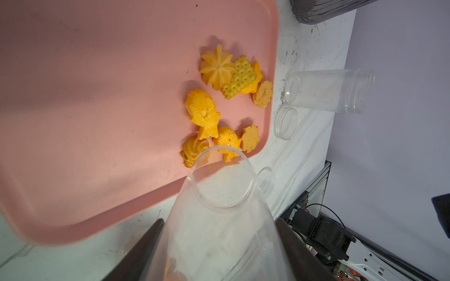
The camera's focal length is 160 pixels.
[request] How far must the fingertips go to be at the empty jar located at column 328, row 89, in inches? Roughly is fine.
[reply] 11
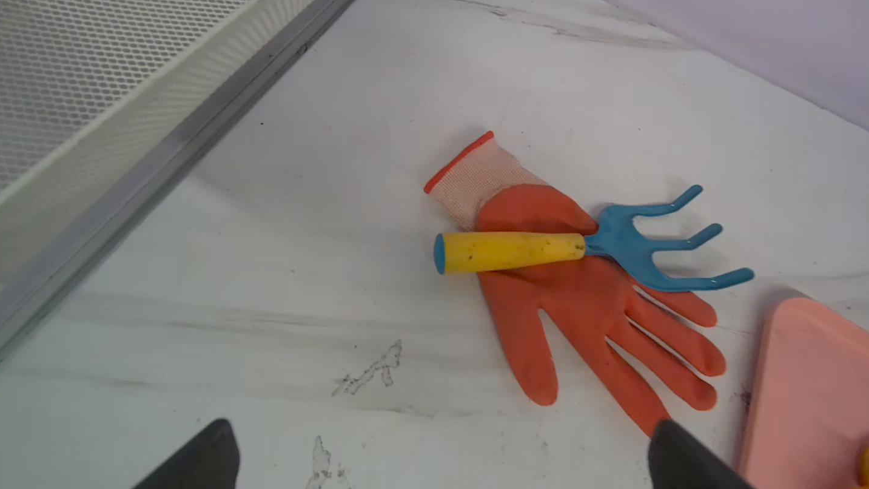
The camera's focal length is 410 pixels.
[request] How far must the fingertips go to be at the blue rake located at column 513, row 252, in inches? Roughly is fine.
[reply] 7
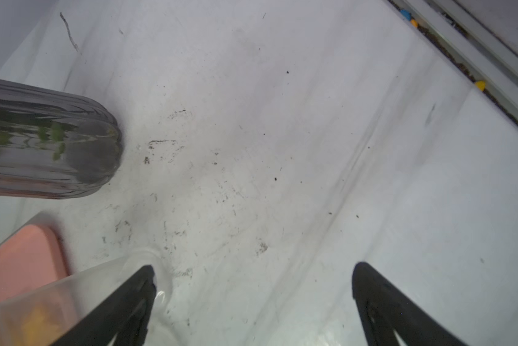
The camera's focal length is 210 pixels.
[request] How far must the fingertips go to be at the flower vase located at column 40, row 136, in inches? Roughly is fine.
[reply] 8
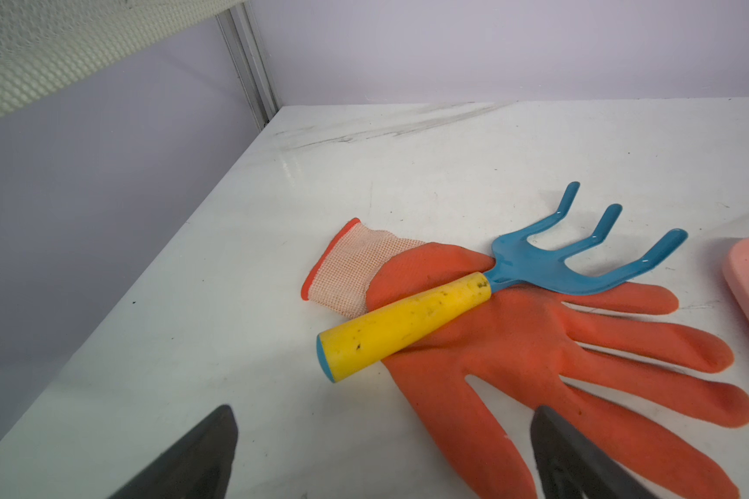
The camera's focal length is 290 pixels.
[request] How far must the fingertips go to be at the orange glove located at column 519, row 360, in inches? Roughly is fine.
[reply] 3
